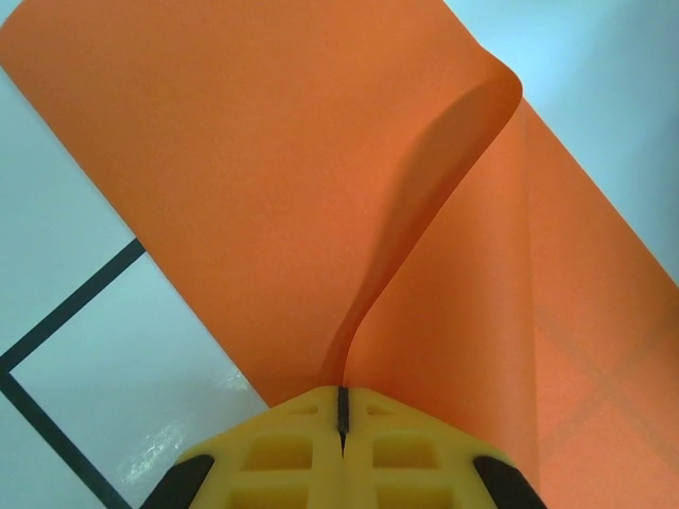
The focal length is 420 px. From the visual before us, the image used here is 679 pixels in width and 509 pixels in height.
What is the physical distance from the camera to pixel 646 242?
10.4 cm

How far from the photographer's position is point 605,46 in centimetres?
10.8

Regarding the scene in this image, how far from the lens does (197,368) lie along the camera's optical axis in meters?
0.096

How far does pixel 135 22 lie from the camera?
10.1 centimetres

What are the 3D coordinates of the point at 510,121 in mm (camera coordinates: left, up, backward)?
(-43, 34, -103)

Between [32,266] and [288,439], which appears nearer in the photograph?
[288,439]

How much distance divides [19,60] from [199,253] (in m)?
0.063

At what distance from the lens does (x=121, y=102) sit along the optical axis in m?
0.100

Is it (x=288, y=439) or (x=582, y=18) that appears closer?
(x=288, y=439)

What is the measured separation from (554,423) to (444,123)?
77mm

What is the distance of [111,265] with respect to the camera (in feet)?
0.318

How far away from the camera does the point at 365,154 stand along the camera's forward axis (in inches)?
4.01

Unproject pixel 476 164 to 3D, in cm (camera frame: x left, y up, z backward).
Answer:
(-3.2, 2.1, -9.7)

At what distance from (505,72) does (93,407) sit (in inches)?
5.02

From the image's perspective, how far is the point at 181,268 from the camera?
98 millimetres

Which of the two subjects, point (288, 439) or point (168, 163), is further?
point (168, 163)

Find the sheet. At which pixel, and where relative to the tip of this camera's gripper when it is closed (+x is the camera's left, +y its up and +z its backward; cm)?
(245, 159), offset (2.3, 5.7, -0.7)

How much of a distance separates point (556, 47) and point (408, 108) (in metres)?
0.043
